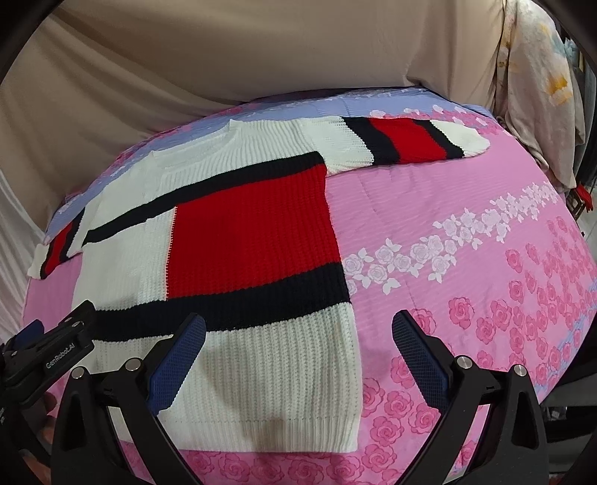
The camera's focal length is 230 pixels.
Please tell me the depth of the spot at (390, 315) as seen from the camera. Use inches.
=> 8.6 in
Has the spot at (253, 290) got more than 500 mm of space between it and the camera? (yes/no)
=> no
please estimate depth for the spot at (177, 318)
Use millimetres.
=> 233 mm
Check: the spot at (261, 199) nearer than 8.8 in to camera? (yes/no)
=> no
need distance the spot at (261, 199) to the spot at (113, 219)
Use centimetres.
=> 30.7 cm
